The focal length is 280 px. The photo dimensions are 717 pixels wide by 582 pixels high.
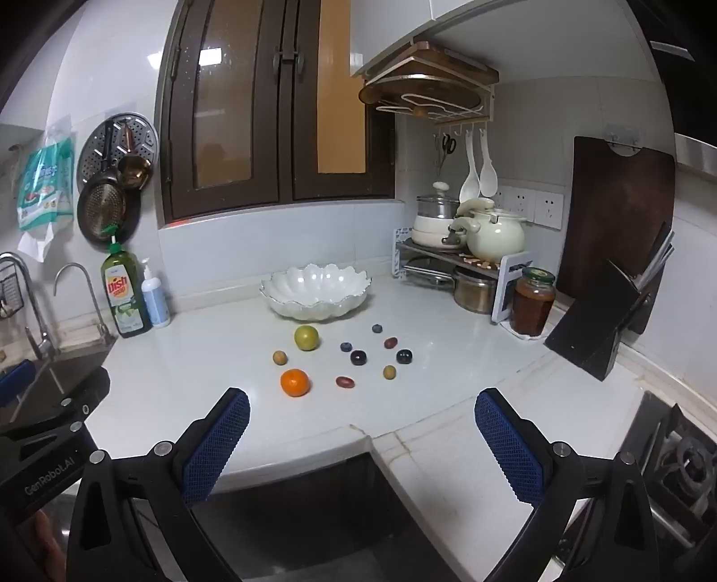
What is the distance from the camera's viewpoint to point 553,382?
0.417 meters

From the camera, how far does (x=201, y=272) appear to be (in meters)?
0.696

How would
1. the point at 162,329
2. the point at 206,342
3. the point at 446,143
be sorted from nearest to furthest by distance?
1. the point at 206,342
2. the point at 162,329
3. the point at 446,143

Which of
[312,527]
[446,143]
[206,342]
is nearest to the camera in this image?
[312,527]

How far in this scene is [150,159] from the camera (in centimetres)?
49.4

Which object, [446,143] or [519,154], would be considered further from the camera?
[446,143]

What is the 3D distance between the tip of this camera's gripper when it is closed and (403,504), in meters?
0.262

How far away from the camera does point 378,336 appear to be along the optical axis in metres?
0.584

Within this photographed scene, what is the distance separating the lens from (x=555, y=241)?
571 millimetres

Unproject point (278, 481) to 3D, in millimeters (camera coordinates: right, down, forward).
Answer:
(-116, 240, 316)

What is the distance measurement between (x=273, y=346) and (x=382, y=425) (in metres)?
0.293

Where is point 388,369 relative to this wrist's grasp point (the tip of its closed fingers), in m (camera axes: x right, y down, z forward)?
(0.042, 0.067, 0.327)

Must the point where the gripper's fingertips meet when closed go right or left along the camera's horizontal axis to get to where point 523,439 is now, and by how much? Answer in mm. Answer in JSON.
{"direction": "right", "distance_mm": 50}

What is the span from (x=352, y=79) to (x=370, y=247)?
2.017 feet

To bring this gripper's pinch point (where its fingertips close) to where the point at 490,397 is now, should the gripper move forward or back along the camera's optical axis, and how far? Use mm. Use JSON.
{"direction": "back", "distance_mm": 33}

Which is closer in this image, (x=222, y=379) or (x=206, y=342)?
(x=222, y=379)

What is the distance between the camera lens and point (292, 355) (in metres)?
0.520

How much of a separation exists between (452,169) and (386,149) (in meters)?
0.261

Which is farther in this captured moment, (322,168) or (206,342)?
(322,168)

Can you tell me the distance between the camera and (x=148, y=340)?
54.4cm

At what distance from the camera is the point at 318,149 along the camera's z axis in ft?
2.525

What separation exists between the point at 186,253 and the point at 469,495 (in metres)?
0.831

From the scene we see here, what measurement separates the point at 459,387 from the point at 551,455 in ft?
1.290

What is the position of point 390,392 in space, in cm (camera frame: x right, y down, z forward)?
(4.4, 13.5, 42.6)

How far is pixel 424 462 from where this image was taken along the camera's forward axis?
0.986 feet

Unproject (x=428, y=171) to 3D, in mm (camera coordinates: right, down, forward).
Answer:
(230, -476, 864)

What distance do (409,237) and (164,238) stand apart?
748 millimetres
